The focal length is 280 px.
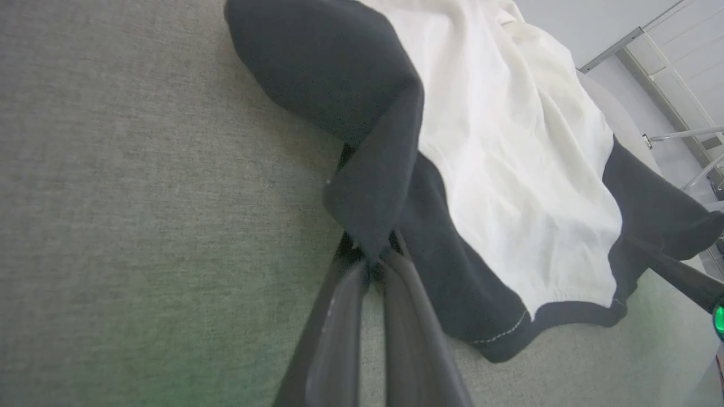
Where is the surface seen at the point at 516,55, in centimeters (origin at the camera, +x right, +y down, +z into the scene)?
(14.9, -13.1, 26.1)

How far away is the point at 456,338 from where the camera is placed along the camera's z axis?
14.8cm

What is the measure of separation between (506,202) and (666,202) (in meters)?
0.221

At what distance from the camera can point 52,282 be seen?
0.080 m

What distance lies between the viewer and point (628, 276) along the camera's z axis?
25.7 centimetres

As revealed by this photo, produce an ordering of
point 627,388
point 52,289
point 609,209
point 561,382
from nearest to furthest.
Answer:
point 52,289, point 561,382, point 627,388, point 609,209

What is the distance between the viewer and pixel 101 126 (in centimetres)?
10.0

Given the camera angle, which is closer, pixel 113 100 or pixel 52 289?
pixel 52 289

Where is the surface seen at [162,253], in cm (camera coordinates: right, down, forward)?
(-6.8, 2.1, 9.5)

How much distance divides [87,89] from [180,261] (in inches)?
3.00

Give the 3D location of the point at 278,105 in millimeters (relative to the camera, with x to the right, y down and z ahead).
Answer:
(-40, -44, 138)

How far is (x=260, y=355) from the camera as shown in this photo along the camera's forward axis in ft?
0.324

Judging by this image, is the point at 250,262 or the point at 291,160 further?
the point at 291,160

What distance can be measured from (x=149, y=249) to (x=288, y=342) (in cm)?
6.0

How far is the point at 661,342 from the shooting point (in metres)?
0.250

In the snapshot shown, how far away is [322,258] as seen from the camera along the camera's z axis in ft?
0.395

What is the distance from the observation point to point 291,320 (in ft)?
0.351

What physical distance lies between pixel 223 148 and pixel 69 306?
0.072 metres

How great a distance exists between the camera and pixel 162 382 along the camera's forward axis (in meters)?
0.084

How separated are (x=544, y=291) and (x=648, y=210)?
206mm

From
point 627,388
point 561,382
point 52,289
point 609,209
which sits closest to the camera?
point 52,289

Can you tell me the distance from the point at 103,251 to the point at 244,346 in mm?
56
